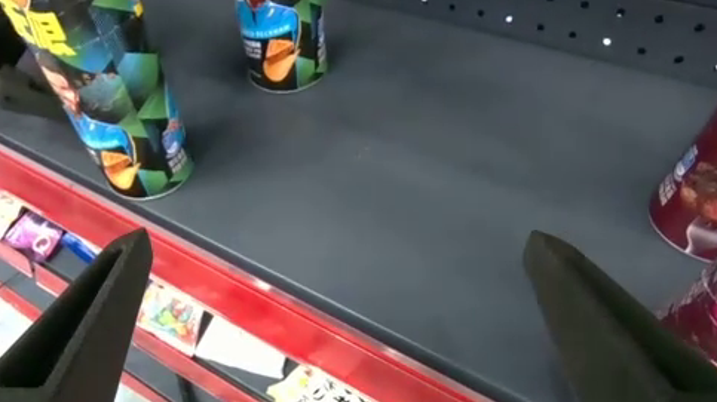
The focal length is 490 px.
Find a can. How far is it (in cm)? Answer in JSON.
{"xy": [80, 31], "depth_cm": 24.3}
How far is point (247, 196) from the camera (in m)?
0.335
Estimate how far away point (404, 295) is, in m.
0.282
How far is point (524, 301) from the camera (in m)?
0.273
